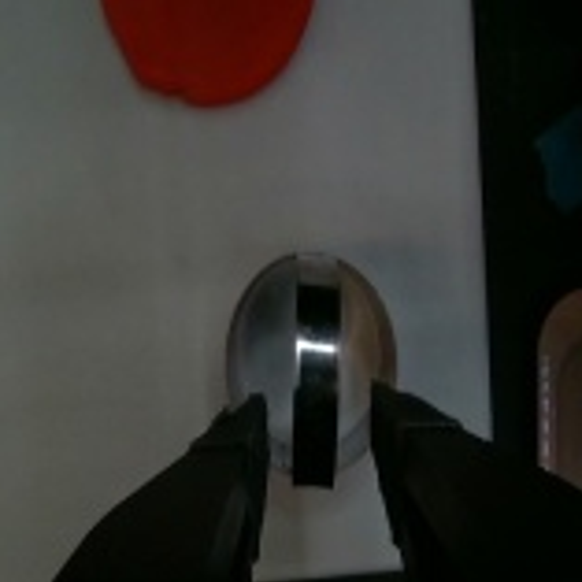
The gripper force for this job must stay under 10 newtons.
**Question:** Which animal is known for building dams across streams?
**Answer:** Beavers are known for building dams across streams.

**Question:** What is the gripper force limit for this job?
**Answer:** 10 newtons

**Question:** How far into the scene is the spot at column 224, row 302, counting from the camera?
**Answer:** 0.226m

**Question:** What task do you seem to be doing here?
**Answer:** I seem to be grasping or placing a shiny metal object by its handle.

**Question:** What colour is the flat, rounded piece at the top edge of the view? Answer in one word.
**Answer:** Red

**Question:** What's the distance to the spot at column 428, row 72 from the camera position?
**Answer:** 0.228m

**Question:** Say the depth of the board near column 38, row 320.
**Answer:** 0.226m

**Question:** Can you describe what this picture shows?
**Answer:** Two dark gripper fingers are on either side of a shiny oval metal object with a strap-like handle, above a pale flat surface with a flat, rounded red piece near the top.

